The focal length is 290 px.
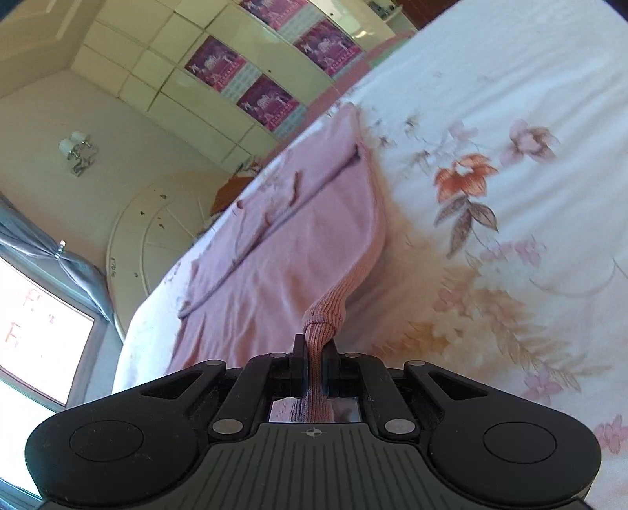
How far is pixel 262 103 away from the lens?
7.296 ft

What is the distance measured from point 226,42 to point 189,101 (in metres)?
0.630

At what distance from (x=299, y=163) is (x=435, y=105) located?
0.275 meters

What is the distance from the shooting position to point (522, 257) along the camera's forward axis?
136 mm

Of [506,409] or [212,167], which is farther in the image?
[212,167]

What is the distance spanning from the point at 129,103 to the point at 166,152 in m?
0.734

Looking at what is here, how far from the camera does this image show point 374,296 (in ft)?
0.710

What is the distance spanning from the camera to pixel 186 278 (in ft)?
2.487

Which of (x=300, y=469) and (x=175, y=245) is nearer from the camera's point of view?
(x=300, y=469)

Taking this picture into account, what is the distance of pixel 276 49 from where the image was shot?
1888 millimetres

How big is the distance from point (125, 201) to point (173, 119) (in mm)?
1125

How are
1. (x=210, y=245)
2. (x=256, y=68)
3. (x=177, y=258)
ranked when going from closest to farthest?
(x=210, y=245), (x=177, y=258), (x=256, y=68)

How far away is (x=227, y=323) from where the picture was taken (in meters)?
0.403

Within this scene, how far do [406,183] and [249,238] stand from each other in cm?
31.4

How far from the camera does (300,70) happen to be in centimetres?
203.8

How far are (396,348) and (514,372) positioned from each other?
3.17 inches

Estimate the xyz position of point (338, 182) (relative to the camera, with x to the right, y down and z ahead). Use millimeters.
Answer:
(28, -110, 350)

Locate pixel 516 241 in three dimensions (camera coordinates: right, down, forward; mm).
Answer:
(118, -18, 143)

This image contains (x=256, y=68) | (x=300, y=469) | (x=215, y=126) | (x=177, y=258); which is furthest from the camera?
(x=215, y=126)

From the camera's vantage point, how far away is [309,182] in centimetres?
42.4

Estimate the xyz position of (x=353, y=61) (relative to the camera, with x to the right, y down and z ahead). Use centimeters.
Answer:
(32.3, -176.7, 199.1)

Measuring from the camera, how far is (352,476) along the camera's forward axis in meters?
0.045

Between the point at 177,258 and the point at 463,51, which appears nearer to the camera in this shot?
the point at 463,51
